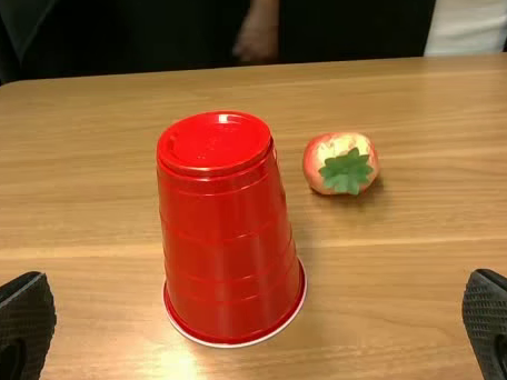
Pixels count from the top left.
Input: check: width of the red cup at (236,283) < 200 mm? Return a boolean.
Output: true
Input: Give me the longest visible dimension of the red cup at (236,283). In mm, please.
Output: 134
